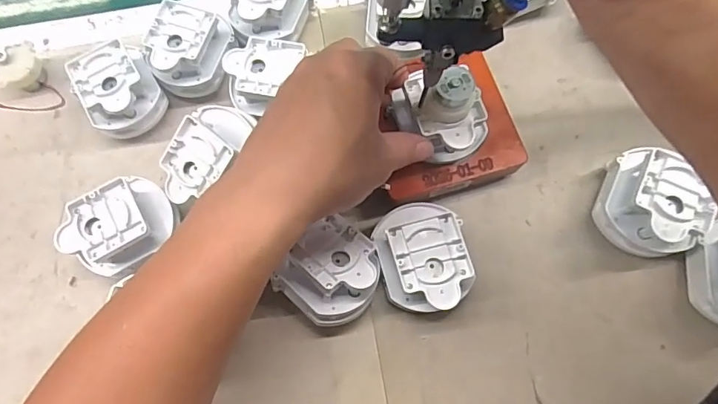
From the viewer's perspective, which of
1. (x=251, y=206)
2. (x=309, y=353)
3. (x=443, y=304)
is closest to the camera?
(x=251, y=206)

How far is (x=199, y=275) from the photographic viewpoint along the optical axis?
0.200 m

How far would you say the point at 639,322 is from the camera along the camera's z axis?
33.9cm

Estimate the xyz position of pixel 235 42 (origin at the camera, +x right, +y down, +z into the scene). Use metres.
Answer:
(-0.097, -0.124, 0.357)

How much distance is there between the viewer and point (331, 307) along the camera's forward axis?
0.967ft

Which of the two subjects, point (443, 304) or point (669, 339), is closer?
point (443, 304)

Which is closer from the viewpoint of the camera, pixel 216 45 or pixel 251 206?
pixel 251 206

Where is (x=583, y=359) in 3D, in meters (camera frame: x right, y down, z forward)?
(0.147, 0.103, 0.331)

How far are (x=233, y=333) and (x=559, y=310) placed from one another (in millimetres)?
229

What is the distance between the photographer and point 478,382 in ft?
1.063

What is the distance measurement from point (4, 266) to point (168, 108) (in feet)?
0.555

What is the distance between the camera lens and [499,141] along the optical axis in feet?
1.105

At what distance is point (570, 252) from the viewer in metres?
0.350

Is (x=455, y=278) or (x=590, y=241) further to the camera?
(x=590, y=241)

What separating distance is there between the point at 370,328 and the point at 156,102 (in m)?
0.228

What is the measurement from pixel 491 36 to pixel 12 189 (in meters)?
0.358

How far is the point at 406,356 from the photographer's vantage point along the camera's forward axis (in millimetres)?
324

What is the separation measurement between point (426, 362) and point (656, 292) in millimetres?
164

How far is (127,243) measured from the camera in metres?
0.292

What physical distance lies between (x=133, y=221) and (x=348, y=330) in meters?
0.160

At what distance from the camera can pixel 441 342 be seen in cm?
32.8

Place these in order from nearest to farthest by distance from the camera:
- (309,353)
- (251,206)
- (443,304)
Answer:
(251,206) < (443,304) < (309,353)

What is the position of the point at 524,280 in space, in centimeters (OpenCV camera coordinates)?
(11.3, 5.4, 34.3)
